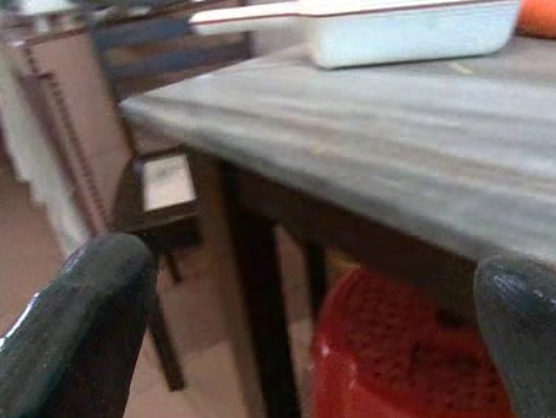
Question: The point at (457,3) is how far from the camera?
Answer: 47.8 cm

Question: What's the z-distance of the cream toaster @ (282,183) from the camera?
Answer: not in frame

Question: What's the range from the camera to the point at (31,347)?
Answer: 6.3 cm

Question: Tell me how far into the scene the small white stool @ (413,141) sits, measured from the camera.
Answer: small white stool not visible

